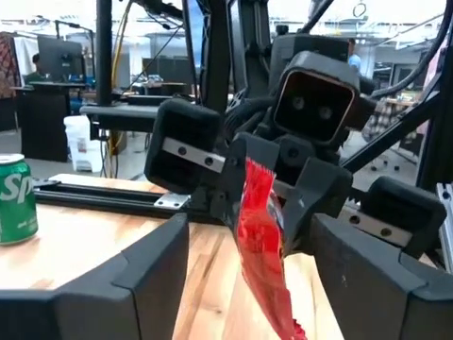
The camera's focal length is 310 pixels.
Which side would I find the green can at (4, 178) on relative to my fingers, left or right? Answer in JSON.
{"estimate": "left"}
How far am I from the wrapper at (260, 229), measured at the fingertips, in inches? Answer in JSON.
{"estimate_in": 0.3}
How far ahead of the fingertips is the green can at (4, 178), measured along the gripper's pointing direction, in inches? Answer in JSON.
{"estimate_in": 11.1}
